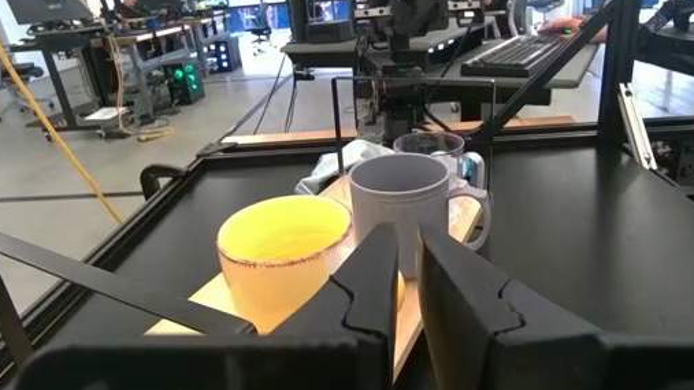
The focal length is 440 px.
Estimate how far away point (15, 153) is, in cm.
376.1
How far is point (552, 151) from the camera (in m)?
0.74
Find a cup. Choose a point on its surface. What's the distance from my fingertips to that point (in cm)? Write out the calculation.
Where the fingertips would meet: at (407, 245), depth ≈ 11.0 cm
Cup: at (282, 237), depth ≈ 29.8 cm
Forward = object depth - fingertip depth = 29.8 - 11.0 = 18.8 cm
Right of the fingertips ≈ -6.6 cm
Down from the fingertips ≈ 2.7 cm
Straight-line distance = √(forward² + right² + down²) = √(18.8² + (-6.6)² + 2.7²) = 20.1 cm
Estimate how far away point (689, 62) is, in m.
0.79
